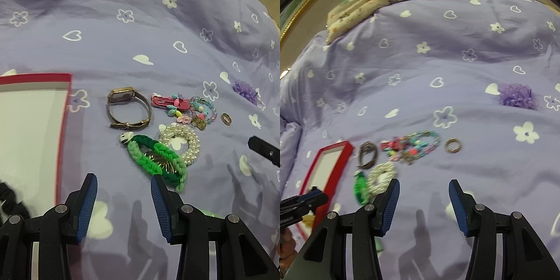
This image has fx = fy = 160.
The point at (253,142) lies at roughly 6.7 inches from the camera.
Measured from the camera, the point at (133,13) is 11.9 inches away.
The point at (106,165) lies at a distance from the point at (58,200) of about 2.5 inches.
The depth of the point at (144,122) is 8.2 inches.
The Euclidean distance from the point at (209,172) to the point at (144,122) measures 4.4 inches.
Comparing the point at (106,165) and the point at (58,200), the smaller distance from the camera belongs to the point at (58,200).
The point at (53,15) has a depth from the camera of 9.2 inches.
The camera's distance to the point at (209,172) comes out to 8.0 inches.
